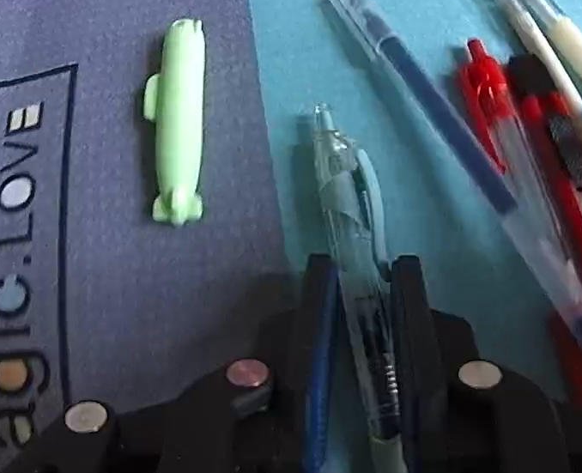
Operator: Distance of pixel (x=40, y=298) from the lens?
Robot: Around 0.136 meters
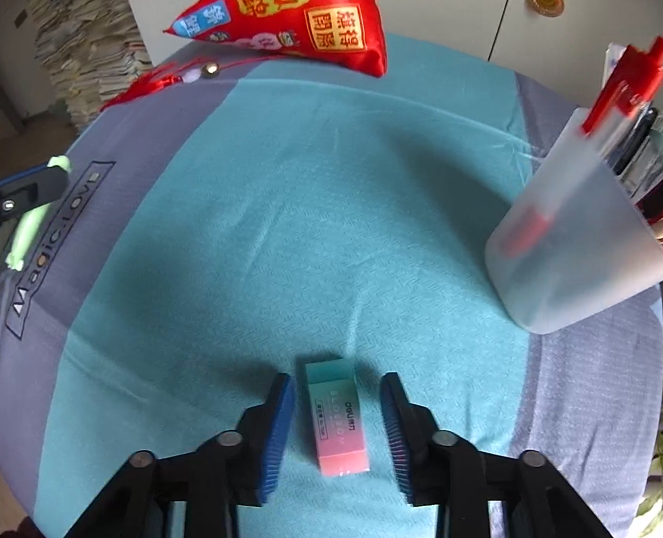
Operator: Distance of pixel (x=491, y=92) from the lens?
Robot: Around 0.232 meters
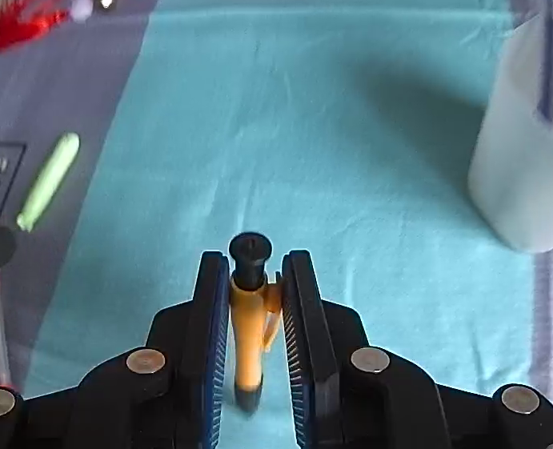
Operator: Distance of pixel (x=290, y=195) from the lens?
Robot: Around 0.261 meters
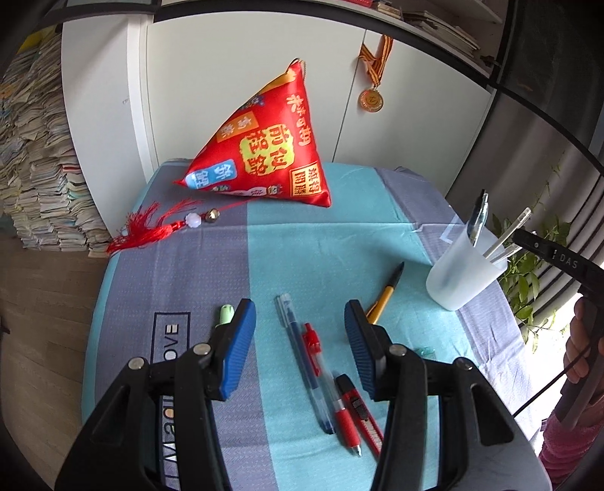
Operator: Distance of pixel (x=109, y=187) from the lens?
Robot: Around 0.490 meters
